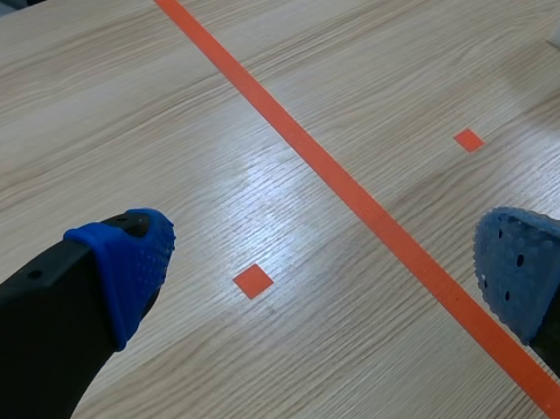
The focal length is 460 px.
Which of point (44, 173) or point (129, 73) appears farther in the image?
point (129, 73)

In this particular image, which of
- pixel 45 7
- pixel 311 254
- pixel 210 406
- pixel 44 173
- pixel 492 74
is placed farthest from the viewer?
pixel 45 7

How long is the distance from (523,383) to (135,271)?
262mm

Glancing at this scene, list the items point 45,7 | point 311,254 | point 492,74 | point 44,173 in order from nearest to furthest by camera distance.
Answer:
1. point 311,254
2. point 44,173
3. point 492,74
4. point 45,7

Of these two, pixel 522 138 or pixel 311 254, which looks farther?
pixel 522 138

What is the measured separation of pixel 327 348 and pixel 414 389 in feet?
0.186

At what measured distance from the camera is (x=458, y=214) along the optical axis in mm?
334

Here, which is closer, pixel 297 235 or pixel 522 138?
pixel 297 235

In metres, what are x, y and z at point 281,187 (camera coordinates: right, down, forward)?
(0.001, -0.017, 0.348)

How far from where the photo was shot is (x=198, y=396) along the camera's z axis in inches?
10.60

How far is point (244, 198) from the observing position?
0.343m

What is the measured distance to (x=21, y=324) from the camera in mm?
74

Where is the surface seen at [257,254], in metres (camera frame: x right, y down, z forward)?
(-0.016, 0.032, 0.318)

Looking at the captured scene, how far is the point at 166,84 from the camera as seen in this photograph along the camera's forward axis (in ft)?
1.343

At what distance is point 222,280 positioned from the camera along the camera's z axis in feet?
1.011

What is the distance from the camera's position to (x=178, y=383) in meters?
0.273

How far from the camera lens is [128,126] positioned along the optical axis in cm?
38.3

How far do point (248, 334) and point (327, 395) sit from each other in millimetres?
61

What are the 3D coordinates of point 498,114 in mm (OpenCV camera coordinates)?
(190, -83, 388)

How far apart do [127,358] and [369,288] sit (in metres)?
0.161

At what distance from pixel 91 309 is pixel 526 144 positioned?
1.237ft

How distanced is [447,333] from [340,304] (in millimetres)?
70

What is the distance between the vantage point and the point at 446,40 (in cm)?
44.1
